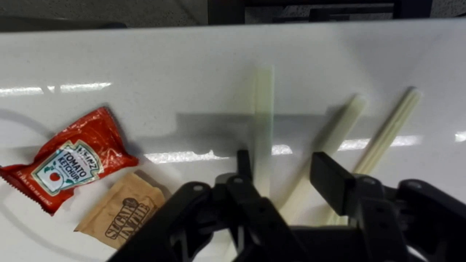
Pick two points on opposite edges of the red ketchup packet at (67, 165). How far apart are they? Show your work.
Actual size ≈ 6.1 cm
Edges: (22, 193), (121, 134)
Size in the image = sqrt((121 - 22)^2 + (193 - 134)^2) = 115 px
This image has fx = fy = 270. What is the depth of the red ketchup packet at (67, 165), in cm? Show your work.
Distance = focal length * actual size / size in the image = 270 * 6.1 / 115 = 14.3 cm
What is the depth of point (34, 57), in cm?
13.7
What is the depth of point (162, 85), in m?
0.148
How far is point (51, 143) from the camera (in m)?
0.147
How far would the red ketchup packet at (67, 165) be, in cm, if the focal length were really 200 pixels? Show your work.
Distance = focal length * actual size / size in the image = 200 * 6.1 / 115 = 10.6 cm
